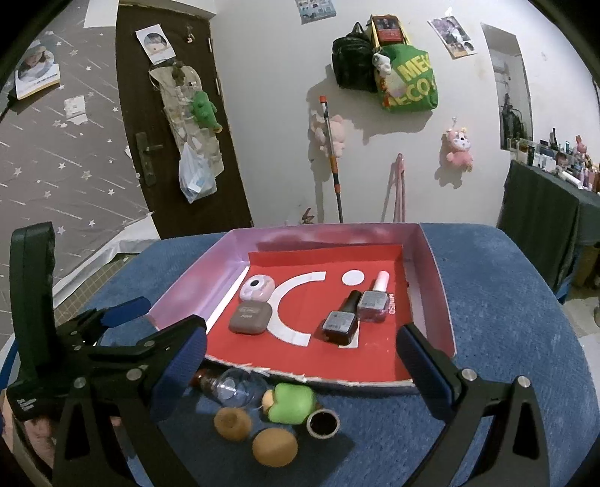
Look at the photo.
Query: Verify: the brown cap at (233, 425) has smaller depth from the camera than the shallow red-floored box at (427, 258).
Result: Yes.
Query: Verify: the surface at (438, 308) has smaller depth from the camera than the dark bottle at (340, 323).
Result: Yes.
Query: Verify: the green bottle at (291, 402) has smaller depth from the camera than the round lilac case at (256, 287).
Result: Yes.
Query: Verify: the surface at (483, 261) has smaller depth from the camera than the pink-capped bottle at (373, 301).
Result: No.
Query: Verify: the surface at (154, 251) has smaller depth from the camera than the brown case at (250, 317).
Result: No.
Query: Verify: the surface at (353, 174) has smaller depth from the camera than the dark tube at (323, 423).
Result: No.
